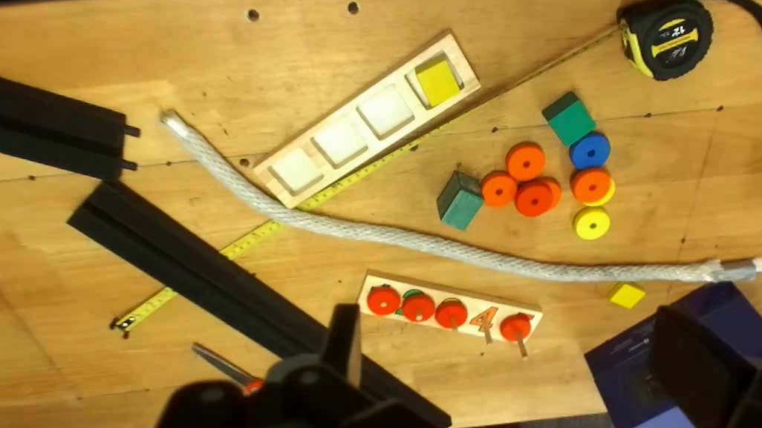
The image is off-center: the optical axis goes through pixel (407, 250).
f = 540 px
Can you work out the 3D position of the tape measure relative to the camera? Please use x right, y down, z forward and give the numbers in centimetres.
(20.7, -16.9, 43.2)
